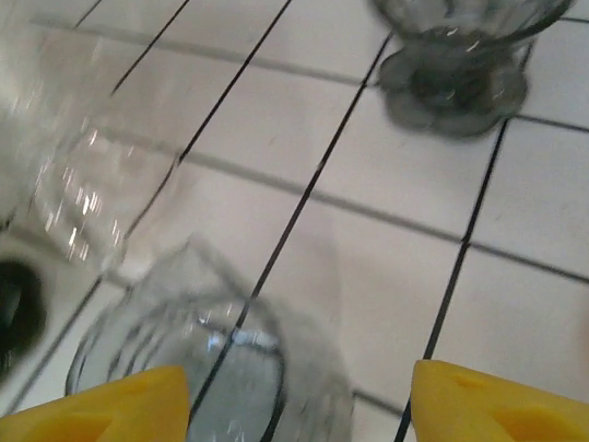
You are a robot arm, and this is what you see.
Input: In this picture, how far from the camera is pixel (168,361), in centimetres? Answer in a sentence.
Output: Pixel (168,361) sits about 23.9 centimetres away.
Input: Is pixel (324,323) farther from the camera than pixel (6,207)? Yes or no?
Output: no
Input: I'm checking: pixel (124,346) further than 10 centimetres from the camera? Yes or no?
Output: yes
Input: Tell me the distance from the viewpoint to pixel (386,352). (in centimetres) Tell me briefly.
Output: Close to 22.2 centimetres.
